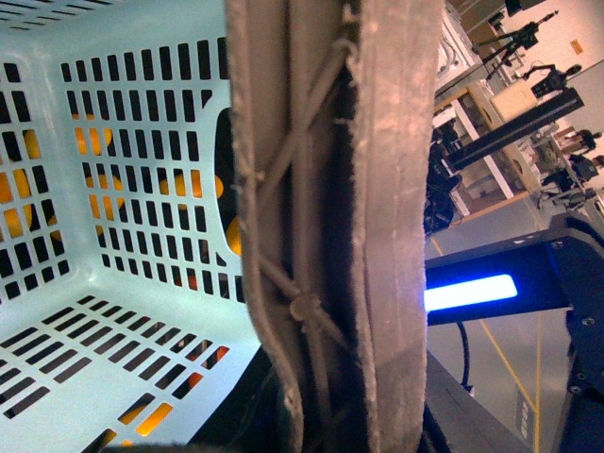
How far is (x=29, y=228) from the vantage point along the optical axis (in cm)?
30.3

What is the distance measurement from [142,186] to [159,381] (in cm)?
14.7

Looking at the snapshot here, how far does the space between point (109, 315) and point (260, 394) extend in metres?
0.29

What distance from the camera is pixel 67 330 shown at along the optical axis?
0.29 meters

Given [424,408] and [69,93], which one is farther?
[69,93]

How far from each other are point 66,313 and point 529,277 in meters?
0.36

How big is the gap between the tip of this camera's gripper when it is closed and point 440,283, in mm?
216

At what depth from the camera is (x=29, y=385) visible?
0.25 meters

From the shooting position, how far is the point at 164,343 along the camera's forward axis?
28.8cm

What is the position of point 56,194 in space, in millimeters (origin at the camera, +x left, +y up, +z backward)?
(201, 30, -307)

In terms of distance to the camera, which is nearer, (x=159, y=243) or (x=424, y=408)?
(x=424, y=408)

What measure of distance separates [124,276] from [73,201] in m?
0.08

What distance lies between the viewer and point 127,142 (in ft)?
0.95

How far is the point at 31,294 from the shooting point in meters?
0.31

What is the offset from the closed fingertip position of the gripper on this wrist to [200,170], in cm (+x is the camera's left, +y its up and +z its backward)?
(8.2, 6.6, -17.2)

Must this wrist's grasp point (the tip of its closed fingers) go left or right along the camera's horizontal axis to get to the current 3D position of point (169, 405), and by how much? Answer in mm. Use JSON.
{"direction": "left", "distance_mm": 93}

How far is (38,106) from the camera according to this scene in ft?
0.94

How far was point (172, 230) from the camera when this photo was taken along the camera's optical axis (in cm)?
30.1

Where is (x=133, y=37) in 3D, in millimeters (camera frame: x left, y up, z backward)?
(114, 131, -252)

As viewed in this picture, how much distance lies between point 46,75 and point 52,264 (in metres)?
0.15

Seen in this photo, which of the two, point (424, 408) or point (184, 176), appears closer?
point (424, 408)

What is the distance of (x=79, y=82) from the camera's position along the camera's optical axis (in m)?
0.28

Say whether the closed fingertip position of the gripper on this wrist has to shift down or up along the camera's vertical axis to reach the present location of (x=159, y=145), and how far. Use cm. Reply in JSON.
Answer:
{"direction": "up", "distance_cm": 8.6}

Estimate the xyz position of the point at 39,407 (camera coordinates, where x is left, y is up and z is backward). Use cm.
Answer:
(16.6, -11.1, -23.6)

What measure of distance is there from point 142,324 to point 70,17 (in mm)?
226
